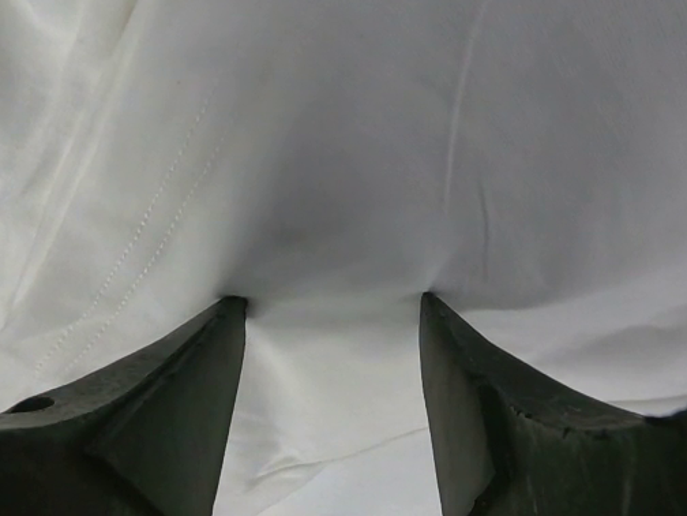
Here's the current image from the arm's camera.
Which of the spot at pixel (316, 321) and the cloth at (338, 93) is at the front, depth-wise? The cloth at (338, 93).
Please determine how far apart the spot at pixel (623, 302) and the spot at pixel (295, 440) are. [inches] 4.6 inches.
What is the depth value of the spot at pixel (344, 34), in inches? 4.0 inches.
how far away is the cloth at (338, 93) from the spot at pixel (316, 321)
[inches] 2.7 inches.
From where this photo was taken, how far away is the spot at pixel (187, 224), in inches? 5.3 inches.
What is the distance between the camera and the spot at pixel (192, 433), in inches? 4.0 inches.
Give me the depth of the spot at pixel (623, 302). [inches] 5.5 inches.
